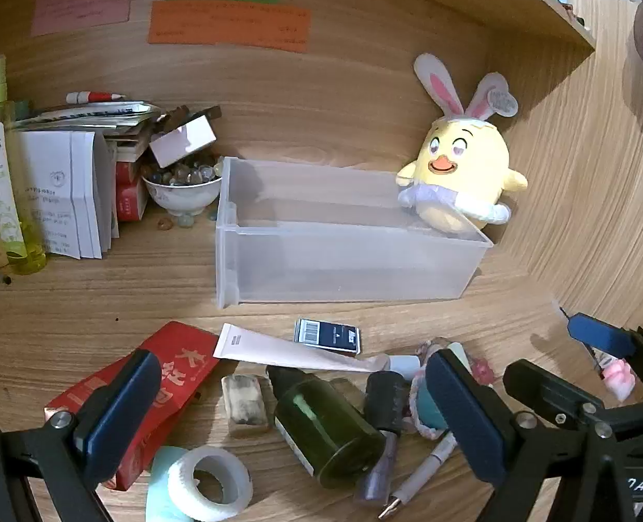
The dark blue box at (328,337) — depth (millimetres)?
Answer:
242
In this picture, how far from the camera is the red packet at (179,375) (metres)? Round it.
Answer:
0.17
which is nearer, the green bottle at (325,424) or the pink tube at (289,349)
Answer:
green bottle
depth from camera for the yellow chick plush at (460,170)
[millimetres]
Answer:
388
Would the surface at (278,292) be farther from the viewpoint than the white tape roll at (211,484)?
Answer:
yes
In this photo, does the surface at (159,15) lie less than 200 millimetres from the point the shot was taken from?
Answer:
no
